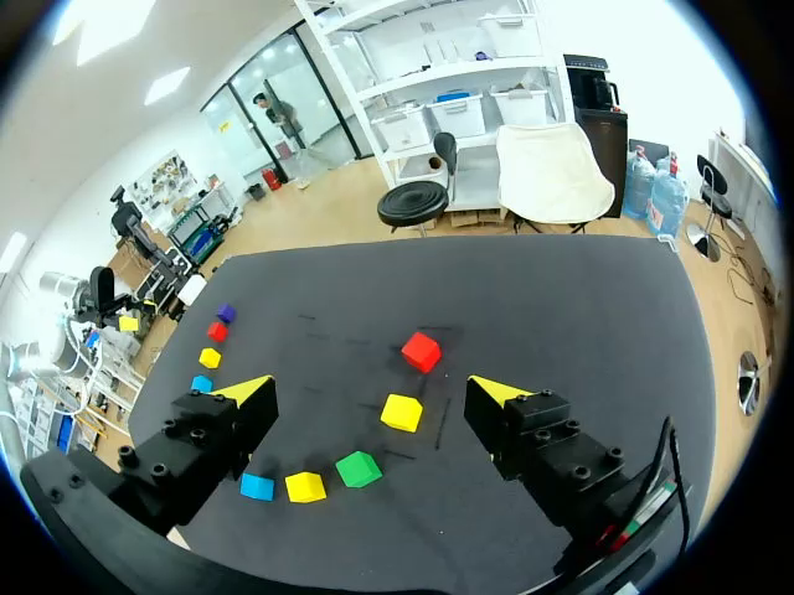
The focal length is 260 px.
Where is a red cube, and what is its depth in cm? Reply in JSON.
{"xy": [419, 352], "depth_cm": 27.4}
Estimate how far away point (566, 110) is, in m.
0.805
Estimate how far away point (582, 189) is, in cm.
85.6
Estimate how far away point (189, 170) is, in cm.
346.4
